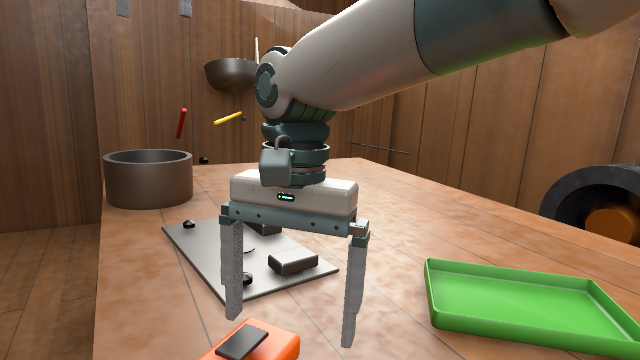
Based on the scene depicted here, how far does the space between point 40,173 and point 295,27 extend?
1.960 metres

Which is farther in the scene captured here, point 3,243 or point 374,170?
point 3,243

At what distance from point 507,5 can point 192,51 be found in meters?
2.440

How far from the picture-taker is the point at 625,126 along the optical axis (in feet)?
5.825

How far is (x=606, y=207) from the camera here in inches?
57.25

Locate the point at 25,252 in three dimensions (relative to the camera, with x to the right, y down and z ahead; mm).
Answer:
(-1725, 425, 2181)

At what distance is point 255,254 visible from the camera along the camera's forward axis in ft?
2.340

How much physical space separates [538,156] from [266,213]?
87.15 inches

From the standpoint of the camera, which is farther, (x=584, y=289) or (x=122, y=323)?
(x=584, y=289)

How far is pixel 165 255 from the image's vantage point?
0.707 meters

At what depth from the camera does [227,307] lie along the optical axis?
43.3 cm

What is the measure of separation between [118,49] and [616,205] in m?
2.559

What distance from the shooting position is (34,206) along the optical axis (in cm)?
246.6

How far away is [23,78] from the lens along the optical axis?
2285 millimetres

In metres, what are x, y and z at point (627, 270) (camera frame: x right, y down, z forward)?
(0.619, 0.182, 0.750)

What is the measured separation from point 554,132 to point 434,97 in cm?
93.9

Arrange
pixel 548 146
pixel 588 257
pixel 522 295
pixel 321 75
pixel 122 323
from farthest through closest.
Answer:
pixel 548 146, pixel 588 257, pixel 522 295, pixel 122 323, pixel 321 75

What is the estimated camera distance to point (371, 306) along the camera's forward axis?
576mm

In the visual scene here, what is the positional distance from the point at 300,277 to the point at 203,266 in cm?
17.4

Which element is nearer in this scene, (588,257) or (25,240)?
(588,257)

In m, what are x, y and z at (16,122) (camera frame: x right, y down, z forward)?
(-1.890, -0.358, 2.319)

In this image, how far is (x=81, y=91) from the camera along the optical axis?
2441 millimetres

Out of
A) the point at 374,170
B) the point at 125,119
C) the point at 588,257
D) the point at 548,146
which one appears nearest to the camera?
the point at 588,257
